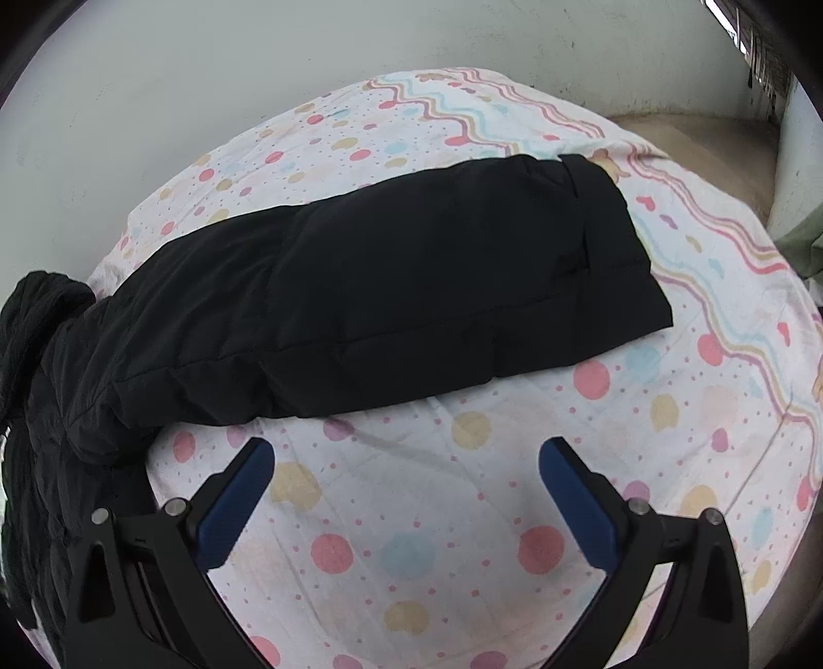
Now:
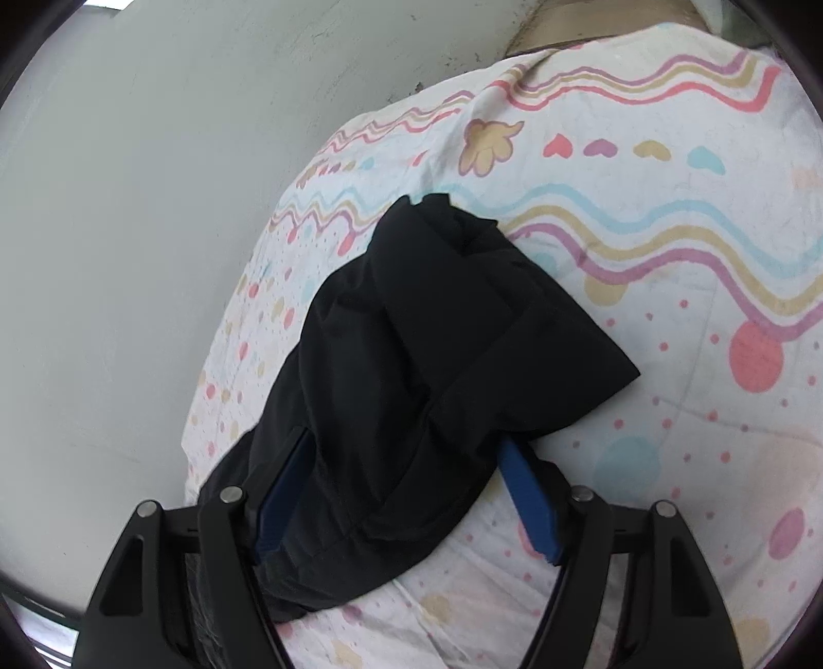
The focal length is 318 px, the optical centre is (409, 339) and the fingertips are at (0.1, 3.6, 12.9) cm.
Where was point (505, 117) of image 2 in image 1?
[620, 163]
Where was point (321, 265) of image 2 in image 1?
[420, 139]
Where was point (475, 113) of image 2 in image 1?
[608, 147]
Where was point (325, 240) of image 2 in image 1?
[430, 126]
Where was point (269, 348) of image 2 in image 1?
[318, 166]
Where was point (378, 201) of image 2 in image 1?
[498, 136]
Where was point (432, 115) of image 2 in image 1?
[567, 121]
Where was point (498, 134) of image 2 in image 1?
[612, 168]
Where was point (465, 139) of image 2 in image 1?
[593, 153]
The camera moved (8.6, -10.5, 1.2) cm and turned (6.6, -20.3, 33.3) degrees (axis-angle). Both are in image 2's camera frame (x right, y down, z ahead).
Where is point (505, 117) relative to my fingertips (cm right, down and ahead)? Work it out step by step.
Match in image 1: (620, 163)
Lens distortion: too large to triangulate
Depth by eye ~ 17.0 cm
Right of the camera ~ 6.6 cm
Down from the camera ~ -15.2 cm
Offset = (right, down, depth) - fingertips = (6.6, -15.2, 17.0) - (0.1, 3.6, 12.9) = (6.5, -18.8, 4.1) cm
Between the fingers? no
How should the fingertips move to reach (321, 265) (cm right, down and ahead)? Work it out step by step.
Match in image 1: (420, 139)
Lens distortion: too large to triangulate
Depth by eye ~ 28.5 cm
Right of the camera ~ -8.2 cm
Down from the camera ~ -6.9 cm
Offset = (right, down, depth) - fingertips = (-8.2, -6.9, 28.5) - (0.1, 3.6, 12.9) = (-8.3, -10.5, 15.6) cm
Between the fingers? no
